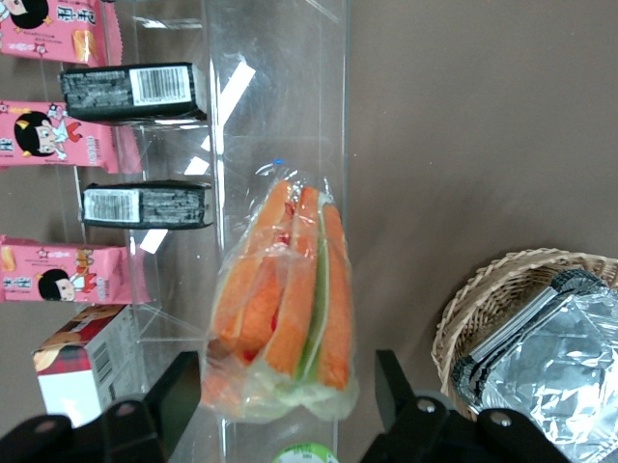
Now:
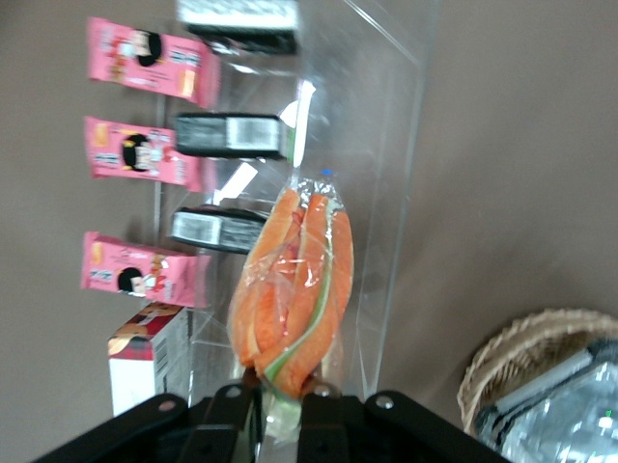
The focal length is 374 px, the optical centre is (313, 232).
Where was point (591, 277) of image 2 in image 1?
[546, 213]
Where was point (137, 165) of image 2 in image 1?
[40, 149]
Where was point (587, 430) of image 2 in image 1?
[559, 363]
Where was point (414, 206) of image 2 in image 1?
[363, 163]
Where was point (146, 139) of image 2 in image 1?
[47, 117]
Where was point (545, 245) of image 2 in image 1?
[499, 187]
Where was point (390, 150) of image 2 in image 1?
[329, 105]
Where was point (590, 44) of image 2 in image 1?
out of view
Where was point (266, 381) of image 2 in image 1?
moved
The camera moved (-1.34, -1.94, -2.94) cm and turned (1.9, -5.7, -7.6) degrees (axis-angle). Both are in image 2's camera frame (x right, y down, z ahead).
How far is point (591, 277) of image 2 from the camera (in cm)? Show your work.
In image 1: (546, 213)
Lens distortion: small
Corrected for the turn = (546, 213) rotated by (-1.9, 5.7, 7.6) degrees = (601, 260)
Parallax in y = 260 − 277 = -17 px
Pixels from centre = 260 − 232 = 28 px
Depth = (focal length × move down − pixels from centre × move ahead) / parallax = (374 × (-1.94) − 28 × (-2.94)) / (-17) = (-725.56 − (-82.32)) / (-17) = -643.24 / (-17) = 37.8 cm
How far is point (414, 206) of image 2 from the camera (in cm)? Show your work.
In image 1: (363, 163)
Lens distortion: small
Corrected for the turn = (363, 163) rotated by (-1.9, 5.7, 7.6) degrees = (409, 184)
Parallax in y = 184 − 206 = -22 px
Pixels from centre = 184 − 232 = -48 px
Depth = (focal length × move down − pixels from centre × move ahead) / parallax = (374 × (-1.94) − (-48) × (-2.94)) / (-22) = (-725.56 − 141.12) / (-22) = -866.68 / (-22) = 39.4 cm
